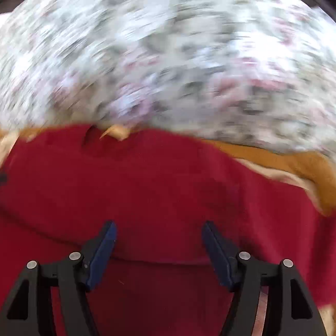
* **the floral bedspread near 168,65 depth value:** 22.2 centimetres.
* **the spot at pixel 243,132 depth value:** 23.9 centimetres.
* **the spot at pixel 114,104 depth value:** 25.6 centimetres.
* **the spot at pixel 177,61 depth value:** 21.8 centimetres.
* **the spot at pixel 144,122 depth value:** 26.4 centimetres.
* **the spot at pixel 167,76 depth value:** 22.8 centimetres.
